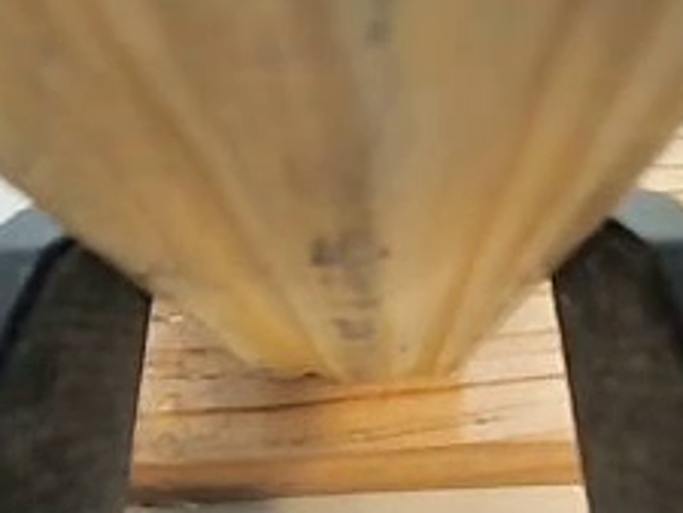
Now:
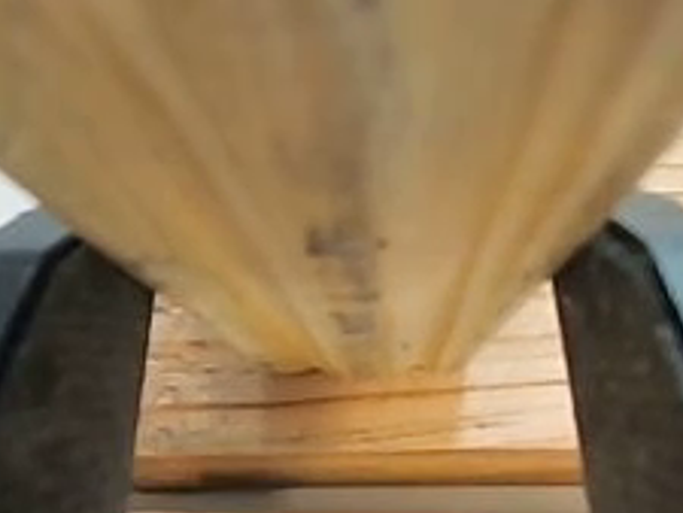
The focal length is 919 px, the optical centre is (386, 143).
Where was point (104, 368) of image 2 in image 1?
on the gripper
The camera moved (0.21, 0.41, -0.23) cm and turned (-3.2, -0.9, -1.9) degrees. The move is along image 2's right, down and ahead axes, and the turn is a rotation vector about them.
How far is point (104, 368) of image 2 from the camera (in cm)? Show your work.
Same point in image 1: it moves with the camera, so can't triangulate
Depth ≈ 8.1 cm
